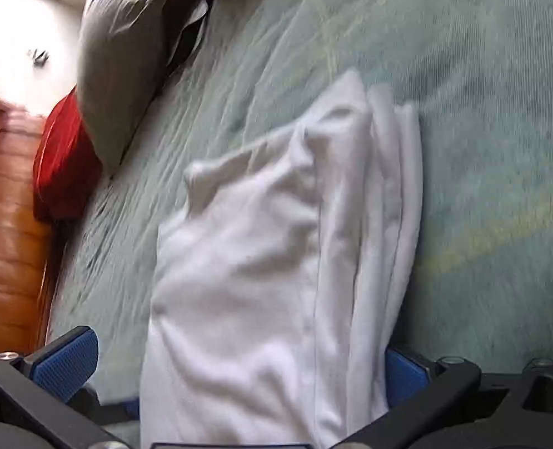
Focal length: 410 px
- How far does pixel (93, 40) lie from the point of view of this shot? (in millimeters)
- 728 mm
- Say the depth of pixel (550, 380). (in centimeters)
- 7.2 cm
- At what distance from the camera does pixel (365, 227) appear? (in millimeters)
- 151 mm
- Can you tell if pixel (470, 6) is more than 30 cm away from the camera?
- no
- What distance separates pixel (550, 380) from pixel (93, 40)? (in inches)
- 34.8 in
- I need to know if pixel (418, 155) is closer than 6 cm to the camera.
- no
